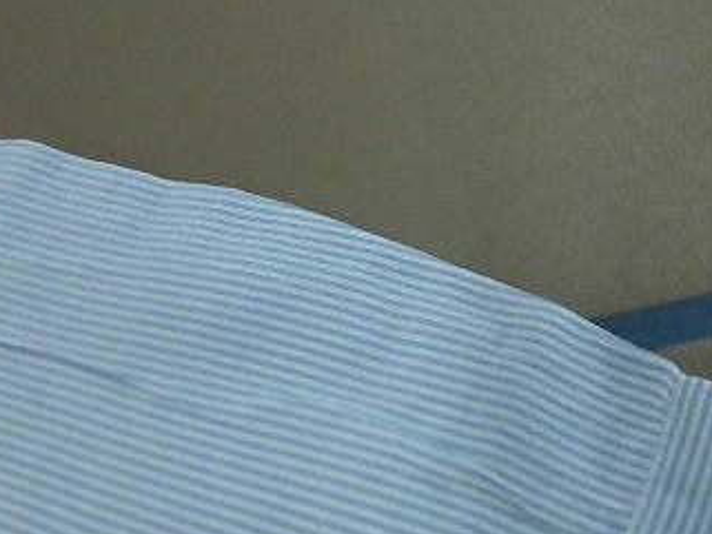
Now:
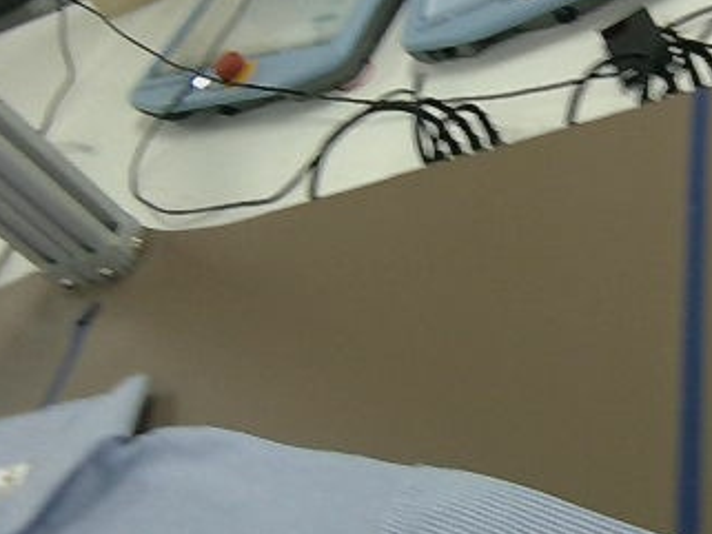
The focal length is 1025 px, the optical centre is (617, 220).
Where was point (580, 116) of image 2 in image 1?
out of view
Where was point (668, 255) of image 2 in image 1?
out of view
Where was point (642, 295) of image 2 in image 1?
out of view
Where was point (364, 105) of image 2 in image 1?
out of view
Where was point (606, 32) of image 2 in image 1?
out of view
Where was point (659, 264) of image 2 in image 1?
out of view
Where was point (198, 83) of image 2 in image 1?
out of view
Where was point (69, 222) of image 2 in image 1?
out of view
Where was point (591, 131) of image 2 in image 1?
out of view
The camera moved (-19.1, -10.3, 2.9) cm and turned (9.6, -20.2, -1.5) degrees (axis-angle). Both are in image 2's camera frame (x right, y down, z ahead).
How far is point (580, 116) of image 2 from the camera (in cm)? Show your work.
Same point in image 1: out of view, so can't triangulate
Depth by eye ≈ 74.3 cm
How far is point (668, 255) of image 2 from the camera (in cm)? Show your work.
Same point in image 1: out of view, so can't triangulate
Depth by eye ≈ 46.2 cm
